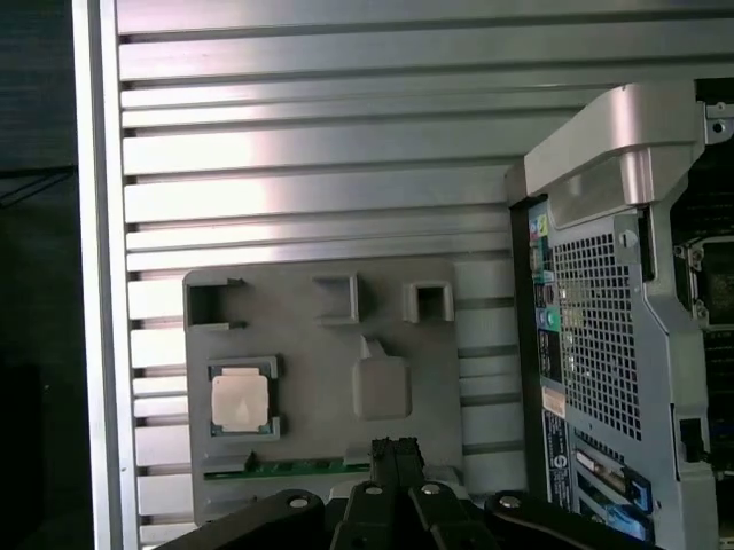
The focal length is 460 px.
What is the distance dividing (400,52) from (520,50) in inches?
4.01

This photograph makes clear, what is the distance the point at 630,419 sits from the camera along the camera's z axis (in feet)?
0.793

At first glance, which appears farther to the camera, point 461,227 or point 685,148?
point 461,227

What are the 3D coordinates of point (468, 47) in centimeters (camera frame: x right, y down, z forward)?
(8.8, -19.7, 38.4)

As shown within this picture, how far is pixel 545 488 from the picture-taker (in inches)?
14.04

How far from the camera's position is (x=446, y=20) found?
384 mm

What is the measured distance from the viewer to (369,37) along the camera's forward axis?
382 mm

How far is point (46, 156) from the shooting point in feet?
4.017

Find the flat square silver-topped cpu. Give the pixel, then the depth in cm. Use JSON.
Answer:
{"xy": [241, 400], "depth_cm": 34.9}

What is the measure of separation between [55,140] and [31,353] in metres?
0.578

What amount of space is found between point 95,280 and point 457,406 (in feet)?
1.026

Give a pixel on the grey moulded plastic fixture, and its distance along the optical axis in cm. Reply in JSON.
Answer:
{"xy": [437, 378], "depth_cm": 36.9}

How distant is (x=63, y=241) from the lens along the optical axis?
3.960 ft

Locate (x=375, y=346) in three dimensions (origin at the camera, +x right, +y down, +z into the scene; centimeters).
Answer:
(0.8, 4.7, 31.9)

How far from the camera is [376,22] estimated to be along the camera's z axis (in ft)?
1.256

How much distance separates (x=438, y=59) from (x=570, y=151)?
0.180 meters

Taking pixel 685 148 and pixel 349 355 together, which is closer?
pixel 685 148

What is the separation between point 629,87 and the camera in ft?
0.692

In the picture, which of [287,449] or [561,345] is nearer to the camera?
[561,345]
